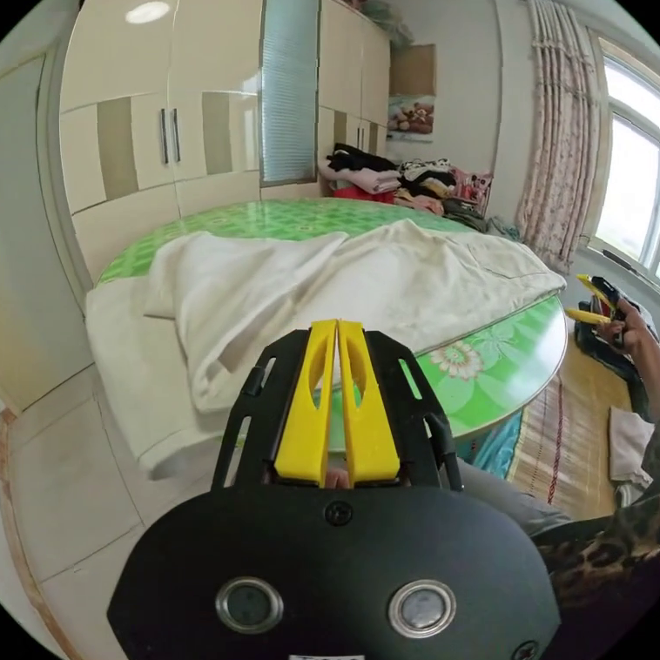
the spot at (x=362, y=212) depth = 82.1 cm
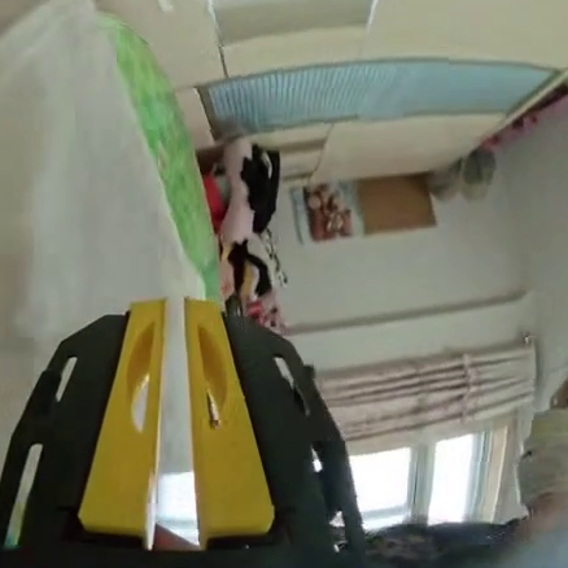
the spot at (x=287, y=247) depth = 260.3 cm
